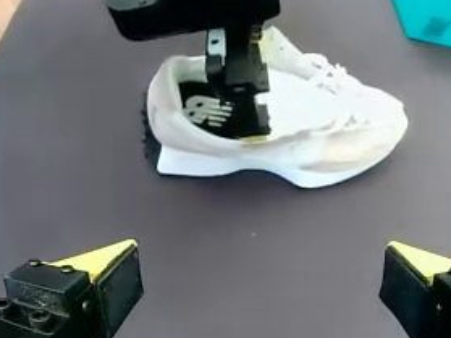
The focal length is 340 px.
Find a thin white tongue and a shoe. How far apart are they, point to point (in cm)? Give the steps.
Thin white tongue: at (298, 105), depth ≈ 31.6 cm
Shoe: at (338, 126), depth ≈ 31.6 cm
Difference in the image plane ≈ 4.3 cm
Depth difference = 31.6 − 31.6 = 0.0 cm
Distance = √(difference in the image plane² + depth difference²) = √(4.3² + 0.0²) = 4.3 cm
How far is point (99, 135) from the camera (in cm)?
35.4
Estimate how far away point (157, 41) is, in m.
0.430
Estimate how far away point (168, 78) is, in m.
0.269
